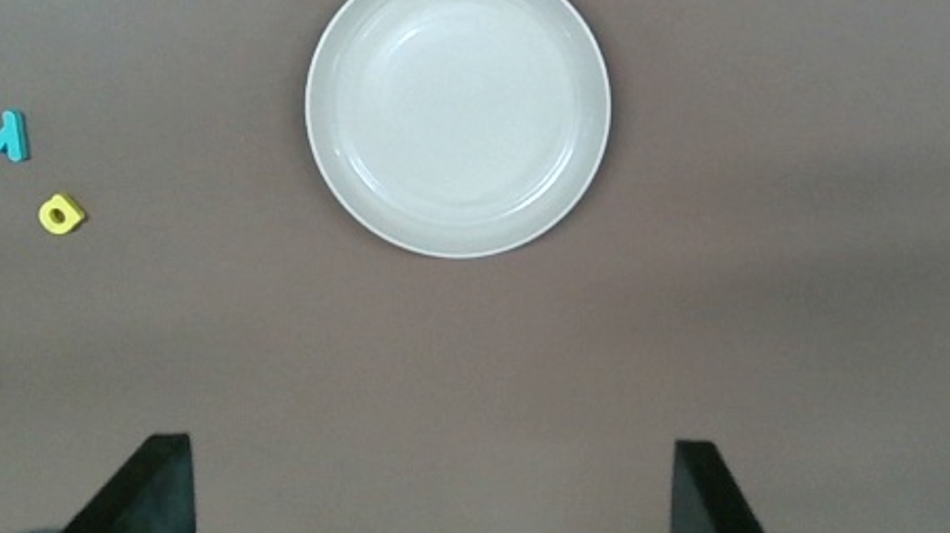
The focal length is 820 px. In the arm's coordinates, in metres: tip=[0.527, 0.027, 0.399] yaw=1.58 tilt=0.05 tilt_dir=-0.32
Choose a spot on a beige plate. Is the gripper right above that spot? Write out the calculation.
Beige plate: pixel (458, 106)
Where the gripper would land: (481, 154)
Offset right in the picture: about -0.016 m
Offset up in the picture: about 0.033 m
Picture right, in the arm's axes = (cos(yaw), sin(yaw)) = (cos(1.58), sin(1.58)) = (-0.009, 1.000)
Picture up, in the arm's axes = (-sin(yaw), cos(yaw)) = (-1.000, -0.009)
Move = offset right * picture right + offset up * picture up = -0.016 * (-0.009, 1.000) + 0.033 * (-1.000, -0.009) = (-0.033, -0.016) m
New position = tip + move = (0.527, 0.027) + (-0.033, -0.016) = (0.494, 0.011) m
Length of the move = sqrt((-0.033)^2 + (-0.016)^2) = 0.037 m
Lined up (within 0.02 m)? 0.037 >= 0.02, so no
